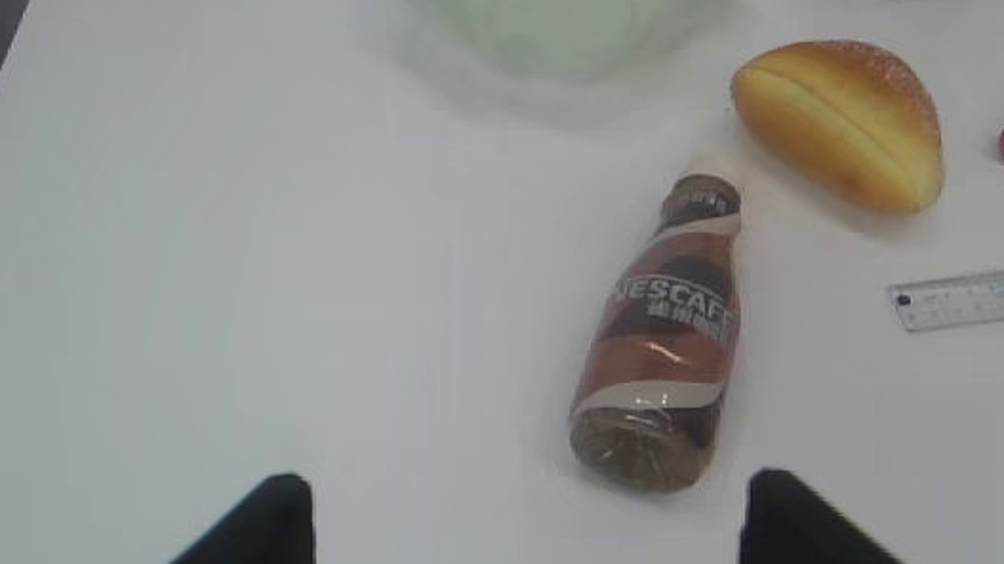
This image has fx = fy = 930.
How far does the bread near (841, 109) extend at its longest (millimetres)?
around 104 millimetres
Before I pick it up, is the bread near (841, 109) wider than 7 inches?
no
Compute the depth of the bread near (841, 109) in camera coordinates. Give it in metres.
around 0.449 metres
